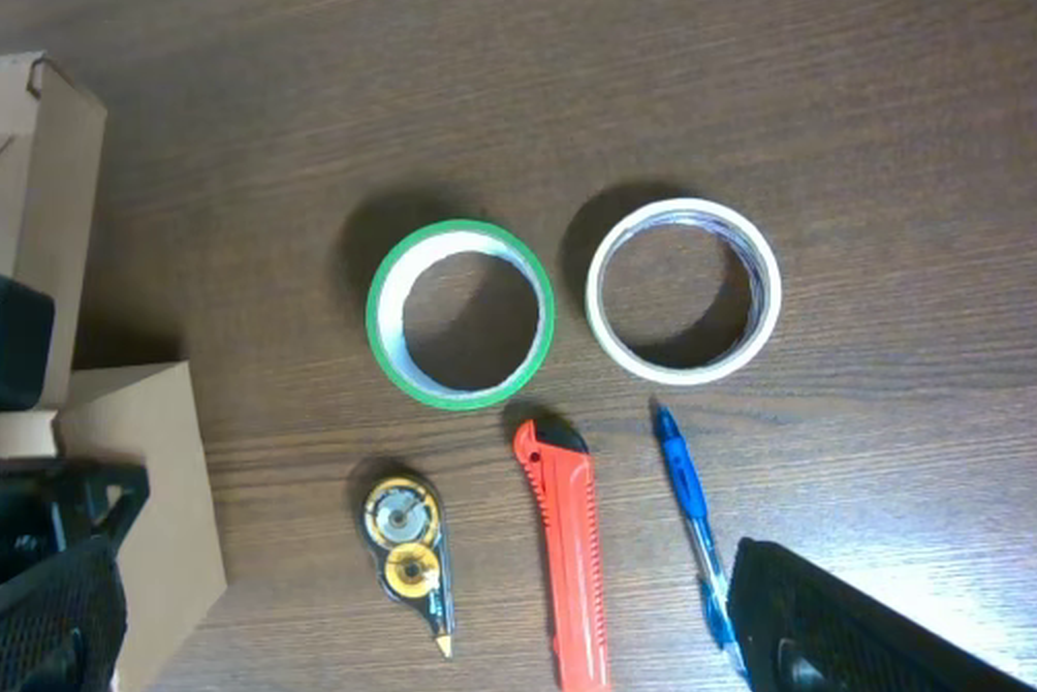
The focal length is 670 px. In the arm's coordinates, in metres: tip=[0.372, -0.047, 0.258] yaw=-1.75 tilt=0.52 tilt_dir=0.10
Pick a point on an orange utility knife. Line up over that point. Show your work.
Orange utility knife: at (550, 449)
Going straight down, the gripper lands at: (511, 425)
Offset right in the image ~ 0.020 m
Offset up in the image ~ -0.011 m
Image right, in the arm's axes = (cos(yaw), sin(yaw)) = (cos(-1.75), sin(-1.75)) = (-0.178, -0.984)
Image up, in the arm's axes = (-sin(yaw), cos(yaw)) = (0.984, -0.178)
Move = offset right * image right + offset up * image up = 0.020 * (-0.178, -0.984) + (-0.011) * (0.984, -0.178) = (-0.014, -0.018) m
New position = tip + move = (0.372, -0.047) + (-0.014, -0.018) = (0.358, -0.065) m
Distance to move = sqrt((-0.014)**2 + (-0.018)**2) = 0.023 m
Lined up to begin with (within 0.02 m)? 0.023 >= 0.02, so no
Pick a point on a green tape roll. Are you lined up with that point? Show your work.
Green tape roll: at (459, 236)
Going straight down, the gripper lands at: (511, 425)
Offset right in the image ~ -0.023 m
Offset up in the image ~ 0.093 m
Image right, in the arm's axes = (cos(yaw), sin(yaw)) = (cos(-1.75), sin(-1.75)) = (-0.178, -0.984)
Image up, in the arm's axes = (-sin(yaw), cos(yaw)) = (0.984, -0.178)
Move = offset right * image right + offset up * image up = -0.023 * (-0.178, -0.984) + 0.093 * (0.984, -0.178) = (0.096, 0.006) m
New position = tip + move = (0.372, -0.047) + (0.096, 0.006) = (0.468, -0.041) m
Distance to move = sqrt(0.096**2 + 0.006**2) = 0.096 m
Lined up (within 0.02 m)? 0.096 >= 0.02, so no
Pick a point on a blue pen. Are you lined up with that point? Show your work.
Blue pen: at (682, 474)
Going straight down, the gripper lands at: (511, 425)
Offset right in the image ~ 0.086 m
Offset up in the image ~ -0.022 m
Image right, in the arm's axes = (cos(yaw), sin(yaw)) = (cos(-1.75), sin(-1.75)) = (-0.178, -0.984)
Image up, in the arm's axes = (-sin(yaw), cos(yaw)) = (0.984, -0.178)
Move = offset right * image right + offset up * image up = 0.086 * (-0.178, -0.984) + (-0.022) * (0.984, -0.178) = (-0.037, -0.081) m
New position = tip + move = (0.372, -0.047) + (-0.037, -0.081) = (0.335, -0.128) m
Distance to move = sqrt((-0.037)**2 + (-0.081)**2) = 0.089 m
Lined up (within 0.02 m)? 0.089 >= 0.02, so no
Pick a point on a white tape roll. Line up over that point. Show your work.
White tape roll: at (697, 213)
Going straight down, the gripper lands at: (511, 425)
Offset right in the image ~ 0.092 m
Offset up in the image ~ 0.107 m
Image right, in the arm's axes = (cos(yaw), sin(yaw)) = (cos(-1.75), sin(-1.75)) = (-0.178, -0.984)
Image up, in the arm's axes = (-sin(yaw), cos(yaw)) = (0.984, -0.178)
Move = offset right * image right + offset up * image up = 0.092 * (-0.178, -0.984) + 0.107 * (0.984, -0.178) = (0.089, -0.110) m
New position = tip + move = (0.372, -0.047) + (0.089, -0.110) = (0.461, -0.157) m
Distance to move = sqrt(0.089**2 + (-0.110)**2) = 0.141 m
Lined up to begin with (within 0.02 m)? 0.141 >= 0.02, so no
